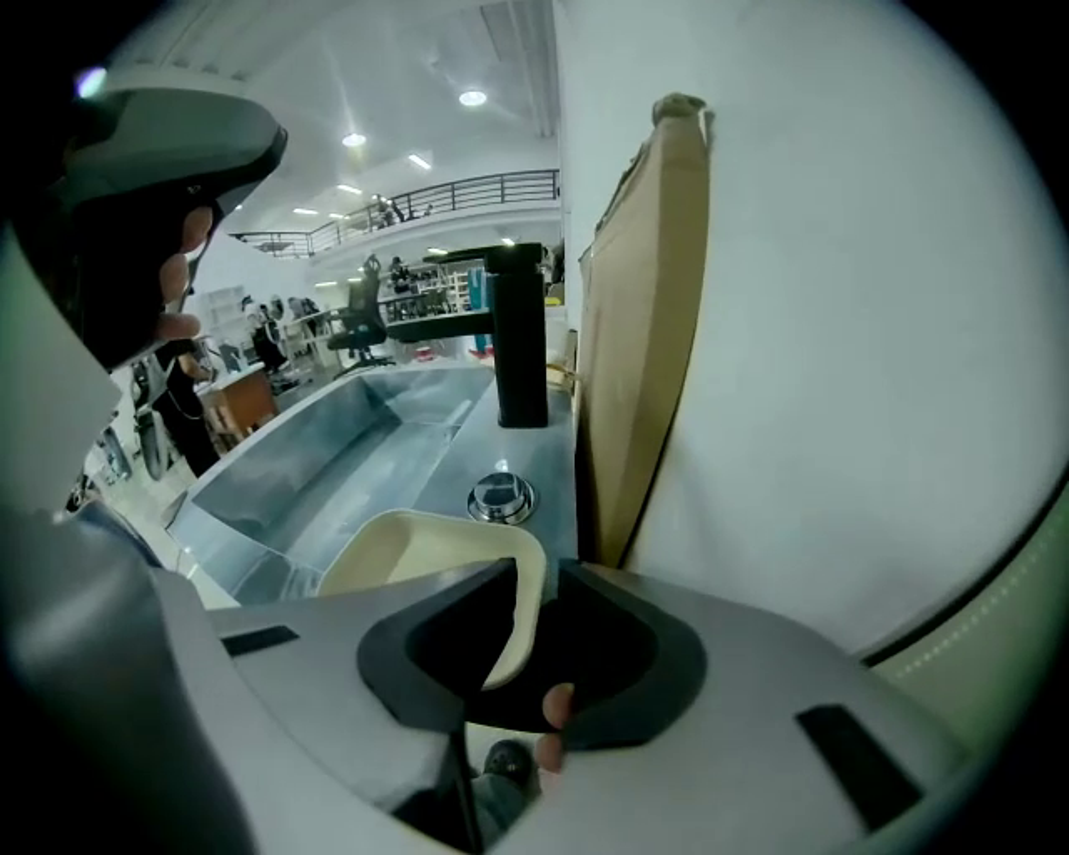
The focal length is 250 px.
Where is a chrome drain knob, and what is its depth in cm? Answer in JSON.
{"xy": [498, 495], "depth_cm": 17.4}
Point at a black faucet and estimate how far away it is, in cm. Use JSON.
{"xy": [518, 334], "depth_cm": 22.0}
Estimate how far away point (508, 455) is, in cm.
22.9
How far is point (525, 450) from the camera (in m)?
0.235
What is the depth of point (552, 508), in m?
0.173
